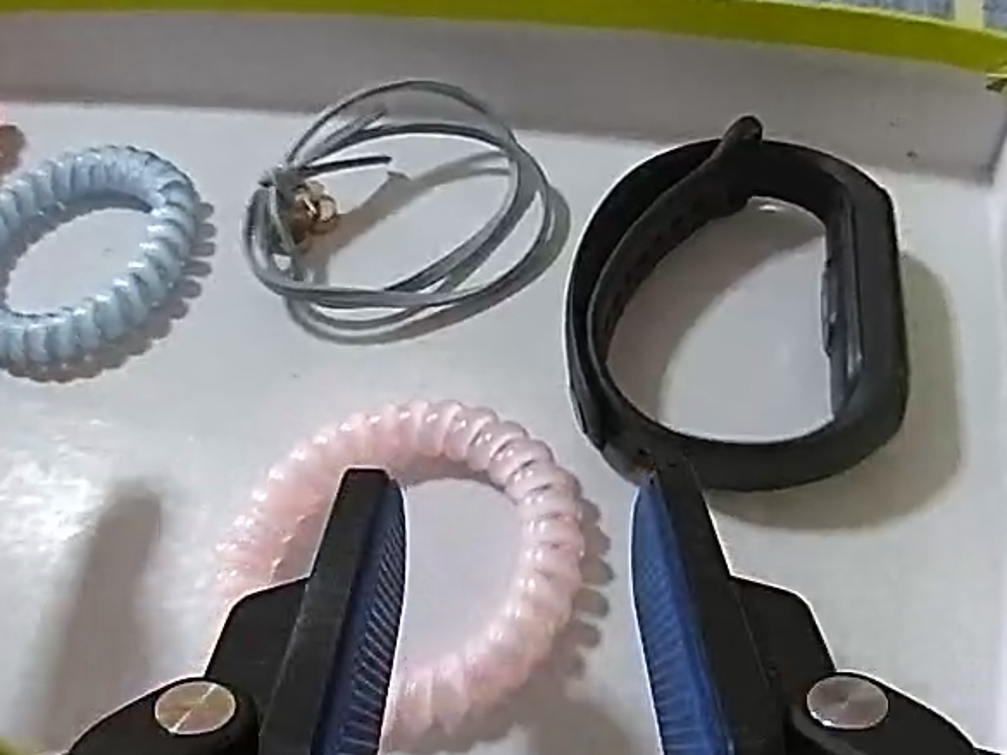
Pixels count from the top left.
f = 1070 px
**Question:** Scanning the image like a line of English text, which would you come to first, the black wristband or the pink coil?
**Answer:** the pink coil

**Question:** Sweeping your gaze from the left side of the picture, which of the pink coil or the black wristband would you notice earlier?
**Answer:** the pink coil

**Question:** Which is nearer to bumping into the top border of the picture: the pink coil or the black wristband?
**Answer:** the black wristband

